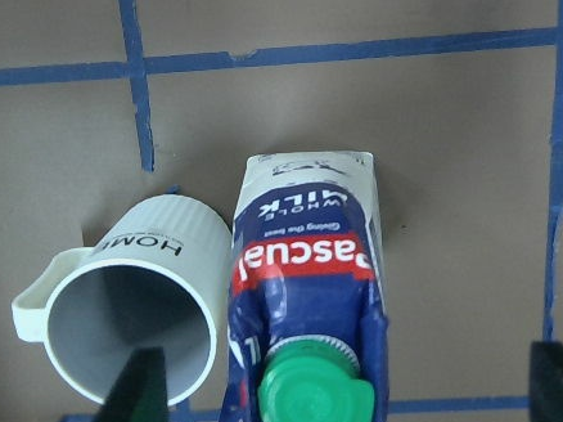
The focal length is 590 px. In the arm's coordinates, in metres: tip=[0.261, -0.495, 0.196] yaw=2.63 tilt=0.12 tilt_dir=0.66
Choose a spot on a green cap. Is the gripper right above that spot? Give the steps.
Green cap: pixel (315, 403)
Going straight down, the gripper lands at: (342, 306)
Error right in the picture ≈ -0.009 m
Error up in the picture ≈ -0.023 m
Picture right, in the arm's axes = (cos(yaw), sin(yaw)) = (cos(2.63), sin(2.63)) = (-0.872, 0.490)
Picture up, in the arm's axes = (-sin(yaw), cos(yaw)) = (-0.490, -0.872)
Move = error right * picture right + error up * picture up = -0.009 * (-0.872, 0.490) + (-0.023) * (-0.490, -0.872) = (0.019, 0.016) m
Goal = tip + move = (0.261, -0.495) + (0.019, 0.016) = (0.280, -0.479) m
Length of the move = sqrt(0.019^2 + 0.016^2) = 0.025 m
Lined up (within 0.02 m)? 0.025 >= 0.02, so no
